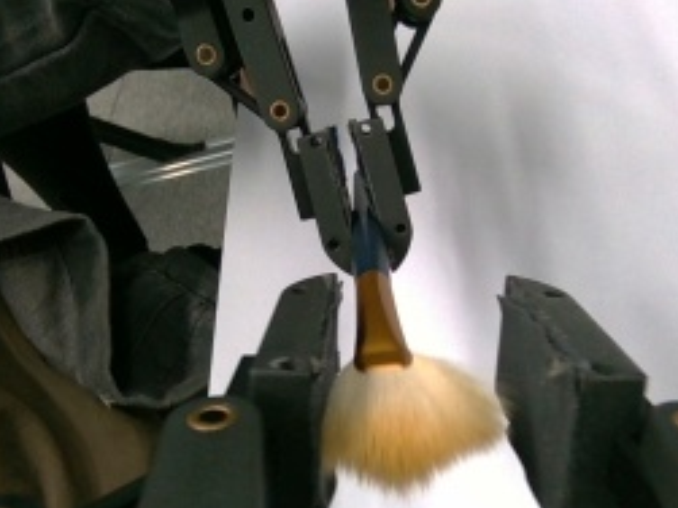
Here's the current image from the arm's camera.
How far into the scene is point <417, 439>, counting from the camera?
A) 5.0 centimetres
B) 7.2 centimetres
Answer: B
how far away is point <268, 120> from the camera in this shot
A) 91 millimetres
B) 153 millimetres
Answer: B
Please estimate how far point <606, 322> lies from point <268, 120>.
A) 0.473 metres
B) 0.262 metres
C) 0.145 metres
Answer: C
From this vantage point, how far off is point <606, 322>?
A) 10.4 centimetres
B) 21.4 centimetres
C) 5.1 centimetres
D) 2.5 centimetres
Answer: B
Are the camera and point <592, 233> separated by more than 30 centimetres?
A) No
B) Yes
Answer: A
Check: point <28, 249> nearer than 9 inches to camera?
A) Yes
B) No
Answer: B
